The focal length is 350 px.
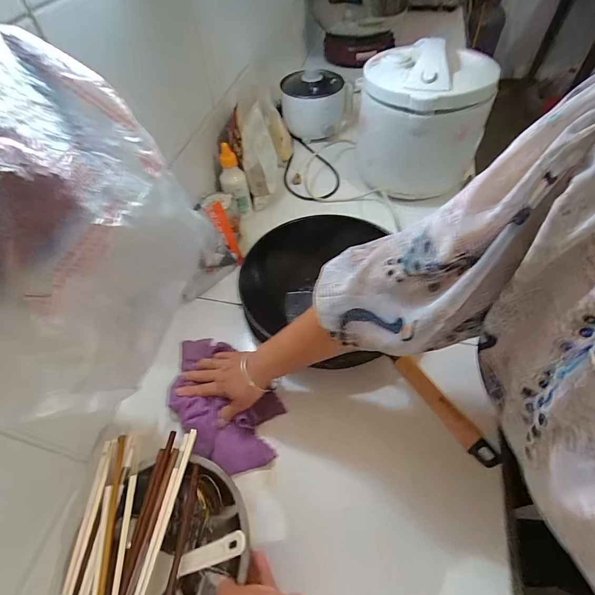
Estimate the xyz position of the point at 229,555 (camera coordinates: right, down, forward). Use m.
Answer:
(-0.077, 0.290, 0.393)

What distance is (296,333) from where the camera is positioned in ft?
1.50

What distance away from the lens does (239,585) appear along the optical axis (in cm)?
34.9

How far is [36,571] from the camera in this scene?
45.5cm

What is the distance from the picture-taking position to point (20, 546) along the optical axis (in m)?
0.47

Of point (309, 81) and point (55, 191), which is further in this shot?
point (309, 81)

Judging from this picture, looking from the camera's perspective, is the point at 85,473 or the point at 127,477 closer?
the point at 127,477

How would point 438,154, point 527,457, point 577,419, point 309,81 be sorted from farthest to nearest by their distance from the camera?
point 309,81 > point 438,154 > point 527,457 > point 577,419

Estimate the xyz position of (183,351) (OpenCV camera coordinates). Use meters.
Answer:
(-0.202, 0.096, 0.621)

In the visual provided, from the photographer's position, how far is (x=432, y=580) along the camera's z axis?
438 mm

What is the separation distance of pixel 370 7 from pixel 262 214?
0.81m

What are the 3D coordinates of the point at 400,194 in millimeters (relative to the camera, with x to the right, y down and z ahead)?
(232, -233, 789)

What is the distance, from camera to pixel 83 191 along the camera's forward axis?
0.24m

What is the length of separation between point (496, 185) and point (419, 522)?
0.46m

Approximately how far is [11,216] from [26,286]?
4.1 centimetres

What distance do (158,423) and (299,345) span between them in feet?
0.92

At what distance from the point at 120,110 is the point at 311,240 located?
44.2 centimetres

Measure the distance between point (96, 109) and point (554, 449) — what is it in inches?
17.10

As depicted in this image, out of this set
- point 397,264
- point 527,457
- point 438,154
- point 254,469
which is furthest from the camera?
point 438,154

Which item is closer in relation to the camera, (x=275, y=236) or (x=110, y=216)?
(x=110, y=216)

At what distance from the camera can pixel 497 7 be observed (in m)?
1.92

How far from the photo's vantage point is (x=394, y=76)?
2.099ft

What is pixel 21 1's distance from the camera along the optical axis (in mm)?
342
